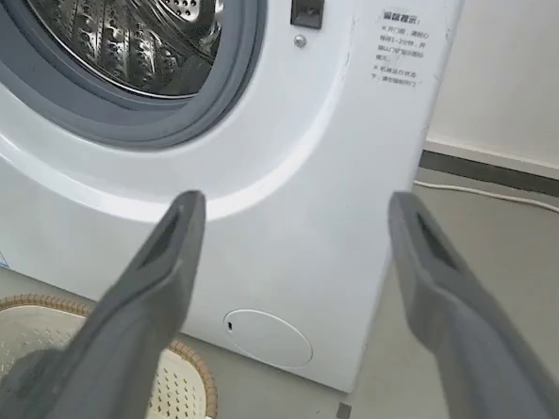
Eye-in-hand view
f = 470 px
Question: I'd like to know the distance between the surface at column 113, row 216 and the surface at column 506, row 7. Reply in plain English.
Answer: That's roughly 26.9in.

Question: please estimate depth for the surface at column 476, row 216
Reply in plain English.
Answer: About 33.9in from the camera.

Question: What distance is the surface at column 506, row 7 from the camera at? Reply in plain English.
Answer: Roughly 28.5in from the viewpoint.

Question: Estimate how far the surface at column 234, row 283 lies from the surface at column 292, row 263 in the physical scene. Reply in plain English.
Answer: Close to 3.5in.

Question: Find the real distance, not the image one, between the surface at column 269, row 11 and the surface at column 106, row 398. Reply in plain English.
Answer: It comes to 12.0in.

Question: What is the distance between the camera and the surface at column 106, row 398? Reply in plain English.
Answer: It's roughly 2.6in from the lens.

Question: Need depth of the surface at column 292, row 263 from the camera. Reply in plain English.
Answer: The surface at column 292, row 263 sits about 17.9in away.

Question: please estimate depth for the surface at column 269, row 11
Reply in plain English.
Answer: Its depth is about 12.6in.

